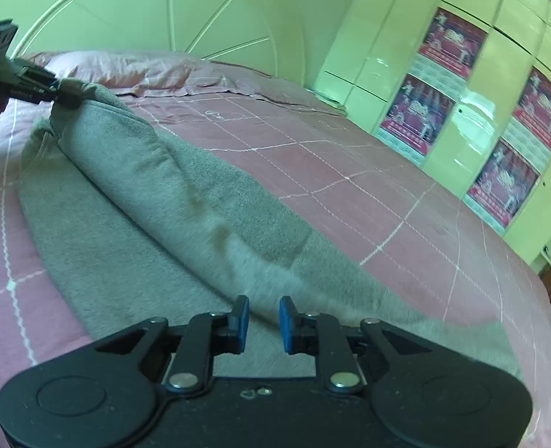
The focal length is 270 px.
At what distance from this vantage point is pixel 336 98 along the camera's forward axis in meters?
1.779

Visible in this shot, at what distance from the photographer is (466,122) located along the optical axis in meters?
1.315

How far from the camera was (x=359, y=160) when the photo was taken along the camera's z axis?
72.9 cm

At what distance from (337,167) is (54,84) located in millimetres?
563

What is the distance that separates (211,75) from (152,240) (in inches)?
28.89

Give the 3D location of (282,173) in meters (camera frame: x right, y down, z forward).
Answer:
(0.013, -0.089, 0.475)

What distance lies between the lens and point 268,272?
0.669ft

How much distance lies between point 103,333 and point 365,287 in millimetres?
235

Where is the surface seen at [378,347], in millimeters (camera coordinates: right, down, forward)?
(30, 36, 71)

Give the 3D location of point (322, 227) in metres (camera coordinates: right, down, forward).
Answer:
(0.066, 0.004, 0.386)

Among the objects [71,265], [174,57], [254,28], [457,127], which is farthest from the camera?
[457,127]

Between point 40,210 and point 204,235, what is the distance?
16.3cm

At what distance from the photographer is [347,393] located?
5.2 centimetres

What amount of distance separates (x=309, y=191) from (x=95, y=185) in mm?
325

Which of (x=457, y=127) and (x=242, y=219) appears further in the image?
(x=457, y=127)

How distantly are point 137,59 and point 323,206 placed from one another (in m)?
0.687

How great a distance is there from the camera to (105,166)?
0.235 meters

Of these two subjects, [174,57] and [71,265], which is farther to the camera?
[174,57]

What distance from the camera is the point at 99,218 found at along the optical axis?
216 mm

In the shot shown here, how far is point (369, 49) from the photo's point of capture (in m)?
1.513

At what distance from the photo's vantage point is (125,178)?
229 mm

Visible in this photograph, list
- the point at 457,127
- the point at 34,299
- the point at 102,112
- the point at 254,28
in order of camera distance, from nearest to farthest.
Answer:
1. the point at 34,299
2. the point at 102,112
3. the point at 254,28
4. the point at 457,127

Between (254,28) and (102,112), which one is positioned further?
(254,28)
